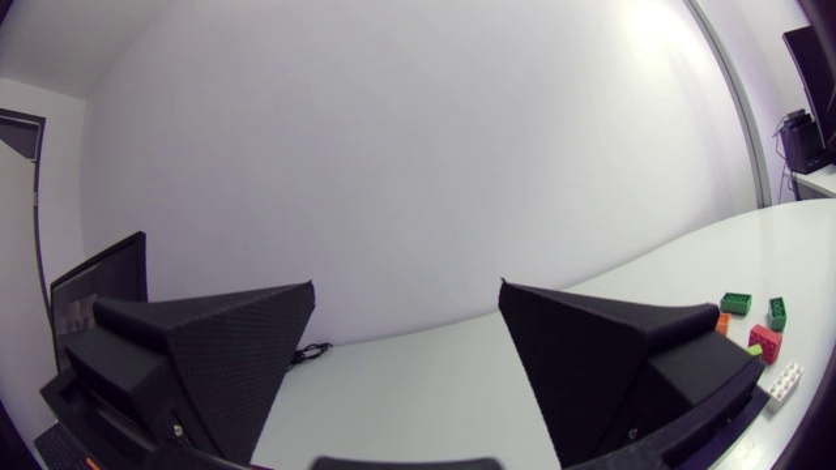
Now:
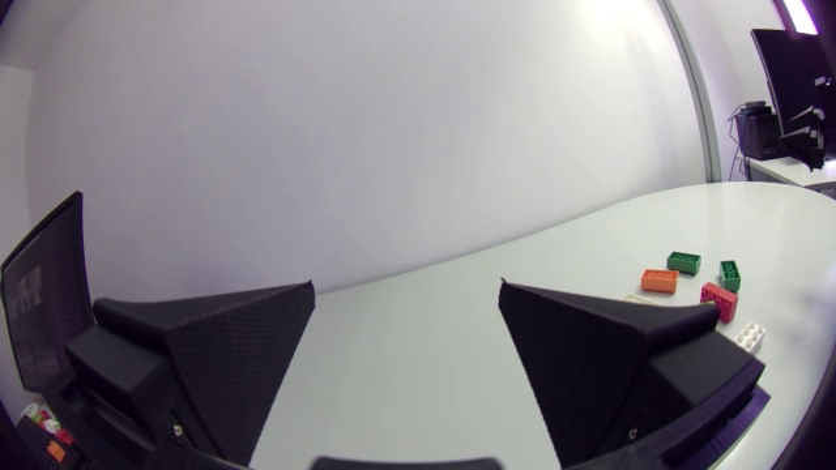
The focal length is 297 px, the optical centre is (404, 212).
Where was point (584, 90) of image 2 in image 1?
[637, 125]
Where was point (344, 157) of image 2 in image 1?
[407, 206]
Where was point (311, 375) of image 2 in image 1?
[372, 420]
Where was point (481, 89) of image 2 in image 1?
[538, 133]
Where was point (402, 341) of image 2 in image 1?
[464, 390]
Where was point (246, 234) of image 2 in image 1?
[309, 278]
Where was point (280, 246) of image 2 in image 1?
[343, 291]
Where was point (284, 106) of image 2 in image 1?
[346, 155]
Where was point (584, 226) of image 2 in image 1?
[642, 267]
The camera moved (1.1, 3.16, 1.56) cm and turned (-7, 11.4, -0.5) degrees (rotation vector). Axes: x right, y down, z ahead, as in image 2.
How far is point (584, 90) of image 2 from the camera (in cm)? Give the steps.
Match in image 1: (637, 125)
Lens distortion: too large to triangulate
Depth ≈ 76.5 cm
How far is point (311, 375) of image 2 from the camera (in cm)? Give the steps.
Match in image 1: (372, 420)
Lens distortion: too large to triangulate
Depth ≈ 39.7 cm
